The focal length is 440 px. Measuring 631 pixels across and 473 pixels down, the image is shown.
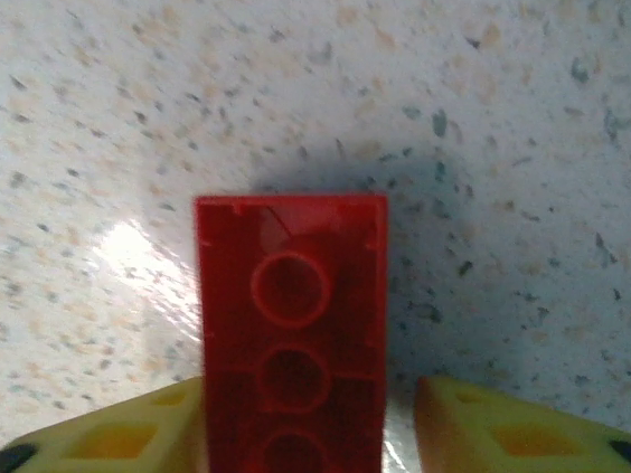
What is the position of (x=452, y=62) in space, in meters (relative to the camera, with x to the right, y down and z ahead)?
(0.026, -0.033, 0.084)

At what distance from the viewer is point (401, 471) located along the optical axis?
9.8 cm

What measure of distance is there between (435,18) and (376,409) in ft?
0.239

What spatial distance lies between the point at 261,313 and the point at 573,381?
0.215ft

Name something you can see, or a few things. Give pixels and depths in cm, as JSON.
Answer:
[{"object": "red brick", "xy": [291, 343], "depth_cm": 7.8}]

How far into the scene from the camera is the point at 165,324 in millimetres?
102

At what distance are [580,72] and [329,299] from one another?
0.205ft

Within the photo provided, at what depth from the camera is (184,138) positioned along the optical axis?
9.4 centimetres

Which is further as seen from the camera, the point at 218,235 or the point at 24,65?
the point at 24,65

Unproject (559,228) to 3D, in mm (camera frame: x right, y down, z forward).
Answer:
(48, -2, 85)

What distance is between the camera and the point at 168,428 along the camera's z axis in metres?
0.068

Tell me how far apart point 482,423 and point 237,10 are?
0.291 feet

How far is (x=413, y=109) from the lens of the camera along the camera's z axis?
0.086 metres

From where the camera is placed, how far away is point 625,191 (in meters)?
0.083

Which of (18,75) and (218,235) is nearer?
(218,235)

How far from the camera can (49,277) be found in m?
0.105

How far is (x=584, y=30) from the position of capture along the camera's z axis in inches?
3.13
